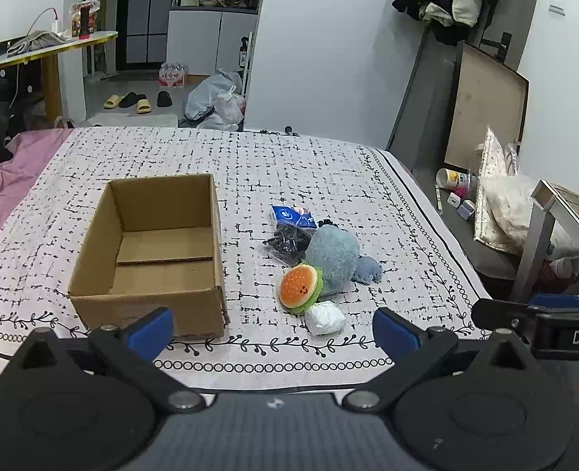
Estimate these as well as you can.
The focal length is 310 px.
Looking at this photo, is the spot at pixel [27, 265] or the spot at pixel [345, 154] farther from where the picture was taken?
the spot at pixel [345, 154]
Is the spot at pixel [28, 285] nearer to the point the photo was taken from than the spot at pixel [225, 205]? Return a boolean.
true
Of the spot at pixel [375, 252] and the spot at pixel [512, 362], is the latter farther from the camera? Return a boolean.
false
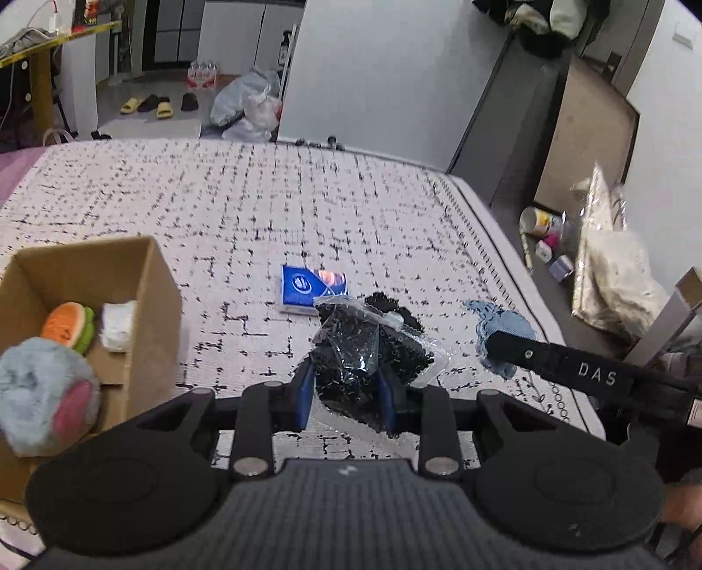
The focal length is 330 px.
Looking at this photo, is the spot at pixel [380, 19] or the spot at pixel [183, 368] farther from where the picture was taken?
the spot at pixel [380, 19]
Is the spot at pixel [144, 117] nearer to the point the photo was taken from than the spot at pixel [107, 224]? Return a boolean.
false
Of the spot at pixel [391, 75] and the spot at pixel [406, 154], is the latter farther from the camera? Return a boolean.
true
